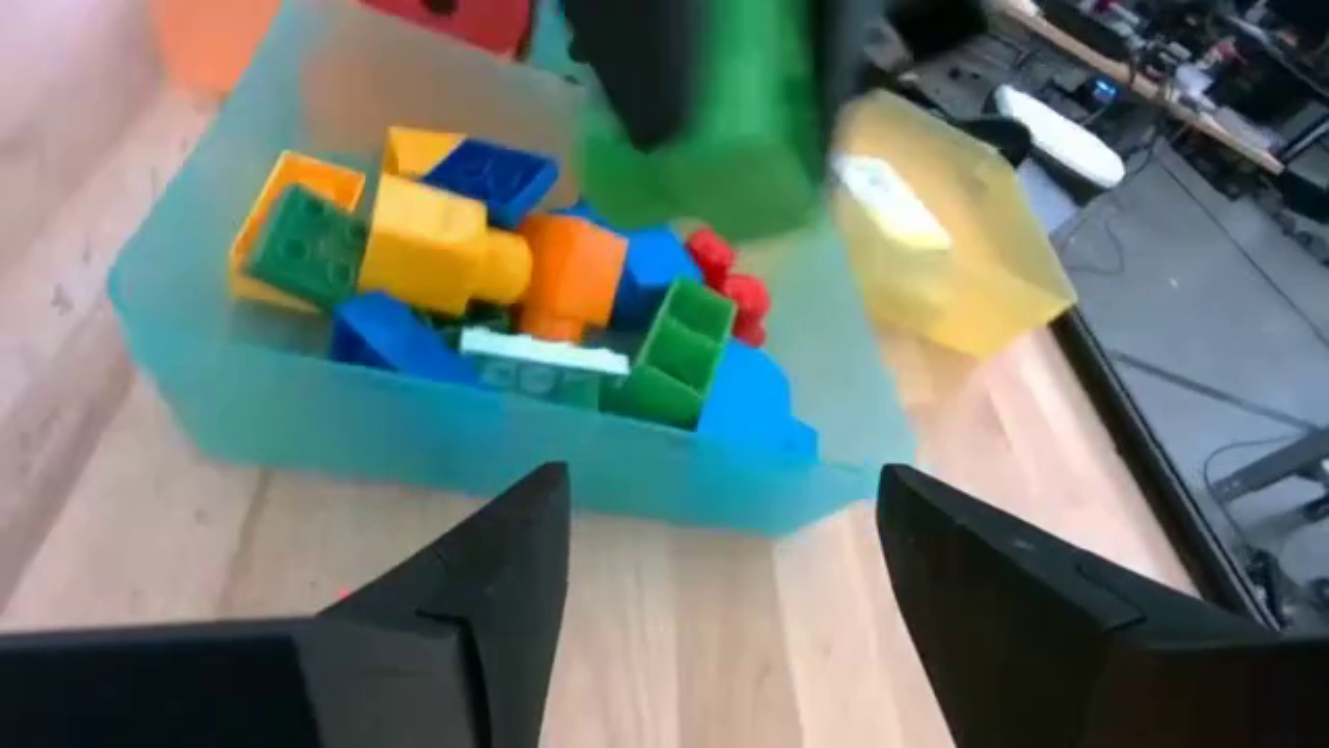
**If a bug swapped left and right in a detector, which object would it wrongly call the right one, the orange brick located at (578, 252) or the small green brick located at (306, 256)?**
The small green brick.

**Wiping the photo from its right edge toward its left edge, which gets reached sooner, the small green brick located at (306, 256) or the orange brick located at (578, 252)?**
The orange brick.

